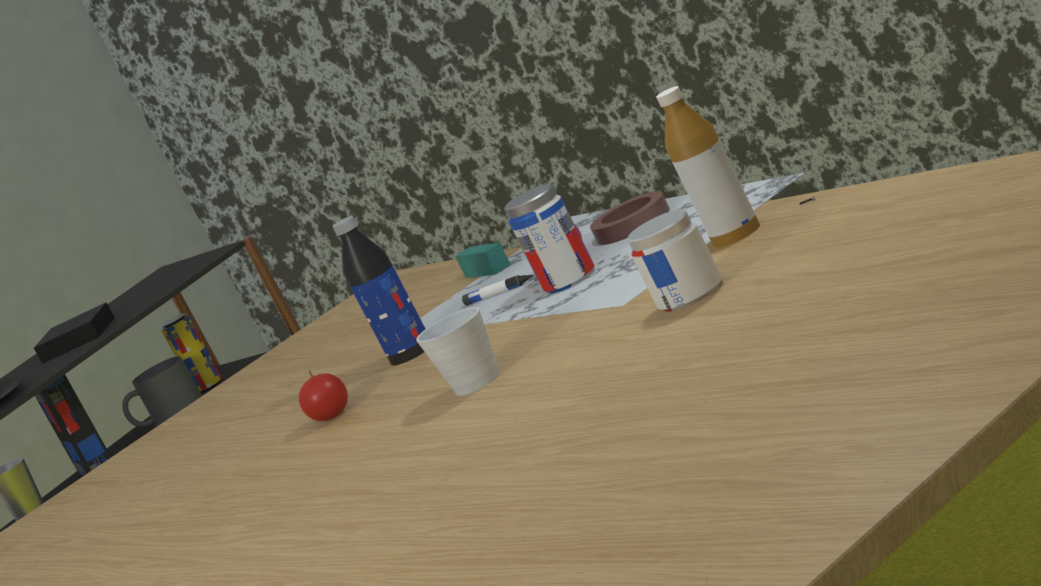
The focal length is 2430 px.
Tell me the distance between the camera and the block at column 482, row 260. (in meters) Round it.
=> About 3.4 m
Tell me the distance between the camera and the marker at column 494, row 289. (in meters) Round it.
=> About 3.3 m
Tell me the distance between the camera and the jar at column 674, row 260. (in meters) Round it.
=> About 2.8 m
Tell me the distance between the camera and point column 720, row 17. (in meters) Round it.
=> About 5.8 m
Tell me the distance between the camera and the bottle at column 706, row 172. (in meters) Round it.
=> About 3.0 m
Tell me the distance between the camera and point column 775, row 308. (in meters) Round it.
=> About 2.6 m
